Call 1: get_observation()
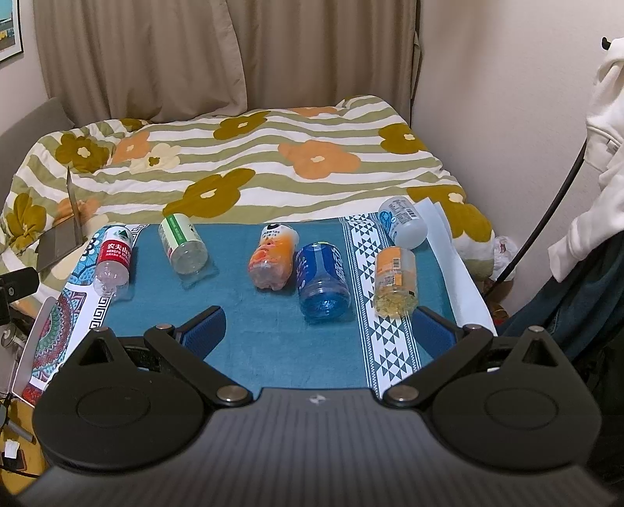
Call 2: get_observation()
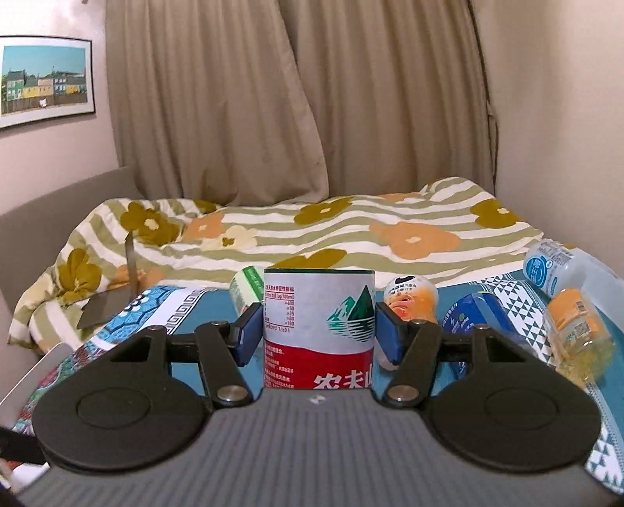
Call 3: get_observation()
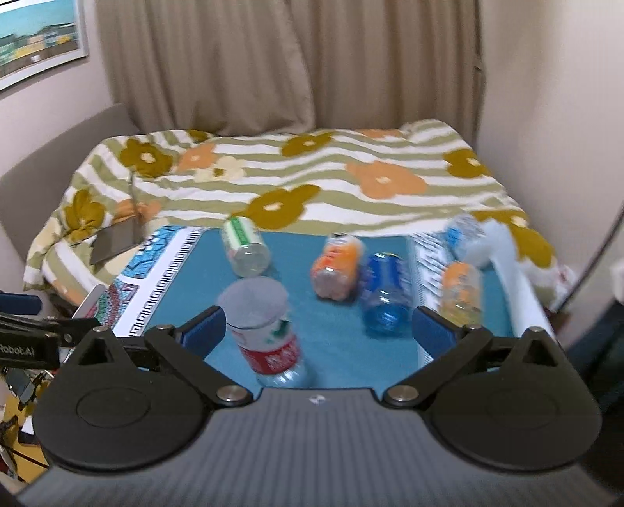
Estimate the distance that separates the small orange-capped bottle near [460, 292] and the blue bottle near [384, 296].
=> 3.7 inches
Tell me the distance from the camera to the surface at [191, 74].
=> 55.5 inches
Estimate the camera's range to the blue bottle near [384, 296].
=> 12.7 inches
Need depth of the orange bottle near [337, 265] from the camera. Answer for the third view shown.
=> 14.7 inches
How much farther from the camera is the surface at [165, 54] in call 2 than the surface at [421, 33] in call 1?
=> 7.5 inches
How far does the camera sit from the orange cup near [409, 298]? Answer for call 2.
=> 9.7 inches
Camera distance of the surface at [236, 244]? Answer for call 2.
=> 43.9 inches
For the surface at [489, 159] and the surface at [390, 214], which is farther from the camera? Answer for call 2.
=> the surface at [489, 159]
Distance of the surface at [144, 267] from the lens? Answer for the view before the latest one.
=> 39.7 inches
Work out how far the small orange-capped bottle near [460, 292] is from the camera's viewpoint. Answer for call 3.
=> 12.3 inches
